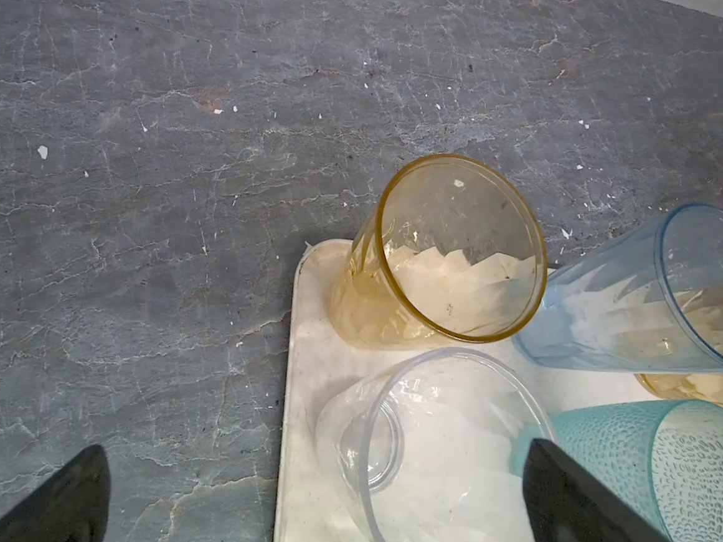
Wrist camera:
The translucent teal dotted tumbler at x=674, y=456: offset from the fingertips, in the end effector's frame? Right: 17.3 centimeters, down: 9.3 centimeters and forward: 7.4 centimeters
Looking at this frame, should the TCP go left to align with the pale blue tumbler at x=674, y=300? No
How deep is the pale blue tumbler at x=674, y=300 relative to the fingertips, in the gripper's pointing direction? About 10.5 centimeters
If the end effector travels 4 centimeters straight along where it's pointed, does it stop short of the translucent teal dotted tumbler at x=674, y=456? Yes
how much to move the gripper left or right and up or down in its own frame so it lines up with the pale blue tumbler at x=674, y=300 Right: 17.2 centimeters and down: 3.0 centimeters
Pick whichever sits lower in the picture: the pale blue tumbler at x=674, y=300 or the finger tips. The finger tips
